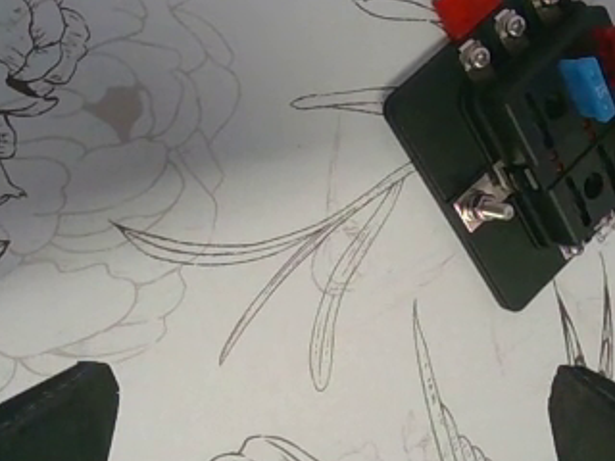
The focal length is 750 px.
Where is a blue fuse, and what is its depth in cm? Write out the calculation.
Location: (592, 98)
Edge pixels: (577, 60), (601, 121)
Size in the image = sqrt((601 - 577)^2 + (121 - 60)^2) = 66 px
Actual size: about 1.9 cm
Distance = focal length * actual size / size in the image = 750 * 1.9 / 66 = 21.6 cm
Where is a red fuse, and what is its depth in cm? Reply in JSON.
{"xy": [614, 47], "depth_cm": 20.9}
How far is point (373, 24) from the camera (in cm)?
20.5
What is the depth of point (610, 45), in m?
0.210
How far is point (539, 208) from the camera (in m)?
0.231
